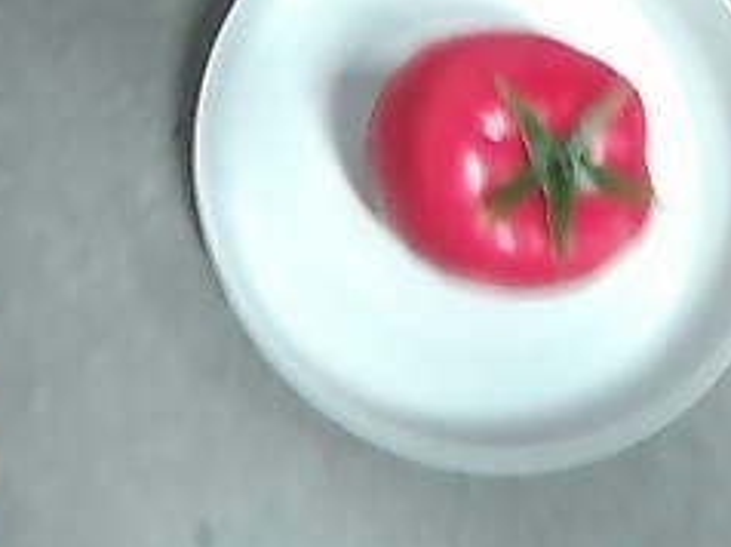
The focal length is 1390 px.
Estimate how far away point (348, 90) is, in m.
0.44
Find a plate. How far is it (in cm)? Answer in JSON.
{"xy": [456, 373], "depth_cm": 42.8}
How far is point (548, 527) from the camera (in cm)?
42.8
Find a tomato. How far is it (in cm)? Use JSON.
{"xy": [511, 173], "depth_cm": 37.7}
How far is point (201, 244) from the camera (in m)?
0.43
